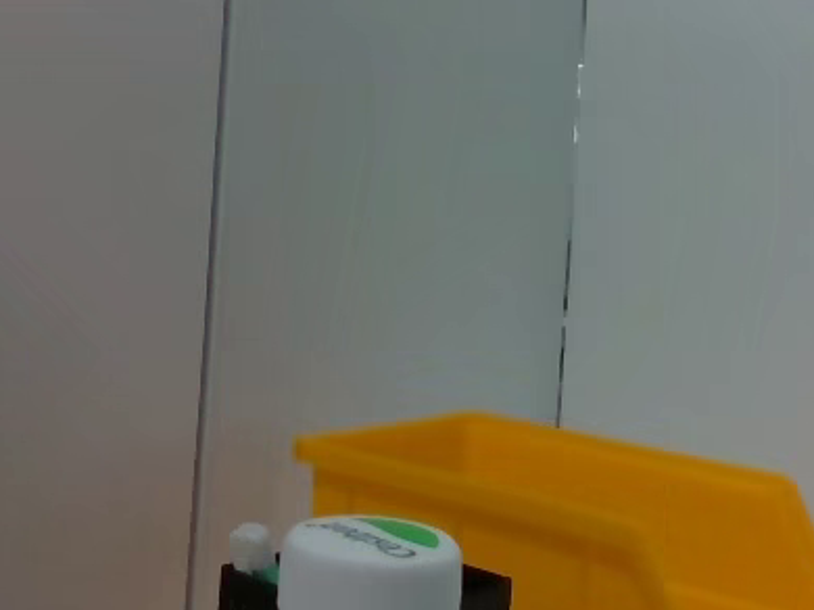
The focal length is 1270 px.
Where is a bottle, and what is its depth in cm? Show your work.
Location: (370, 585)
Endpoints: (278, 600), (460, 600)
Size in the image = 460 − 278 = 182 px
Physical size ≈ 3.1 cm
Distance from the camera = focal length × physical size ÷ size in the image = 1270 × 3.1 ÷ 182 = 21.6 cm
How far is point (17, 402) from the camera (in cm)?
57.2
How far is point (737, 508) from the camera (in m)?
0.598
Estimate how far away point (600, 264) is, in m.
1.003
